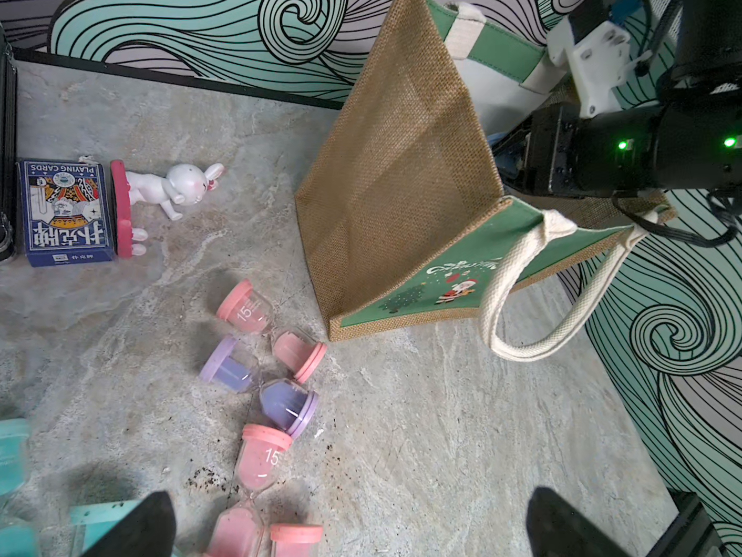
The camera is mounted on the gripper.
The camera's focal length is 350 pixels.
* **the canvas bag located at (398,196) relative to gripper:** Right: 39 millimetres, then up: 30 millimetres, then forward: 223 millimetres
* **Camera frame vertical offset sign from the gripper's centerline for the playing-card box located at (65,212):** Up
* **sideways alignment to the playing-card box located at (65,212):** Left: 242 millimetres
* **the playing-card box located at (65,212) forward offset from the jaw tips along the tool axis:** 239 millimetres
